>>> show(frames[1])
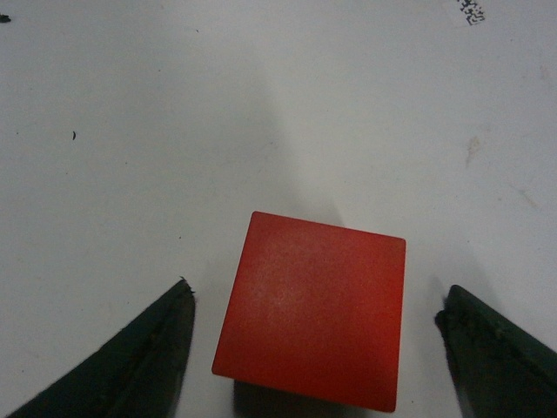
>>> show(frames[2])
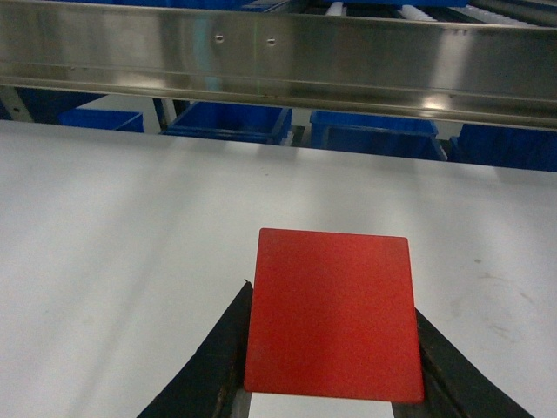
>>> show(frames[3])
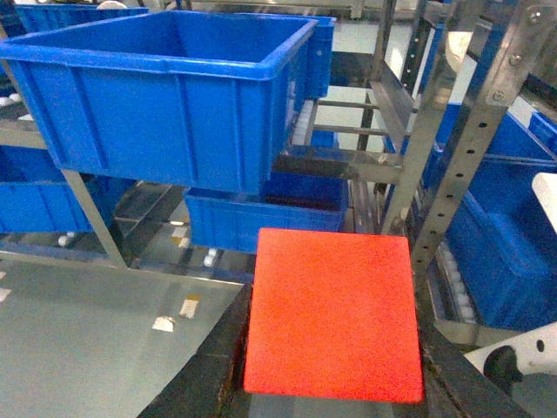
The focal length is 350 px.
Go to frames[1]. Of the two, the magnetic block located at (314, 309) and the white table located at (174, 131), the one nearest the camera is the magnetic block.
